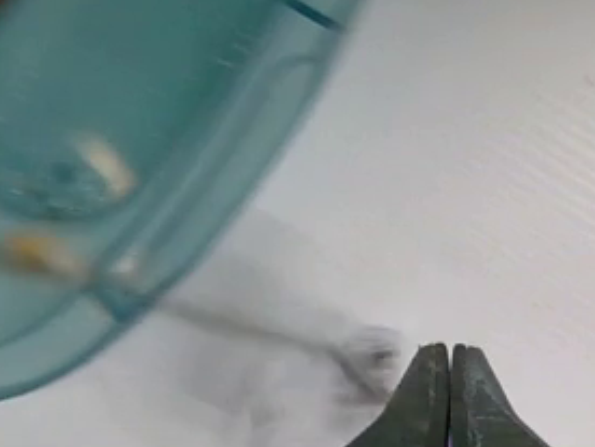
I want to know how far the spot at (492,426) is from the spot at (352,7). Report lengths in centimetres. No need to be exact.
15
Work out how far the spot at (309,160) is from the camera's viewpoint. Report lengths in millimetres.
313
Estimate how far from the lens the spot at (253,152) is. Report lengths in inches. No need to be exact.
9
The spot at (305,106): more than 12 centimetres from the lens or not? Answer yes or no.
Yes.
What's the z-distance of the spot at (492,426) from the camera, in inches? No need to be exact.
4
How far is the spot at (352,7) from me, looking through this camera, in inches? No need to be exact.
9
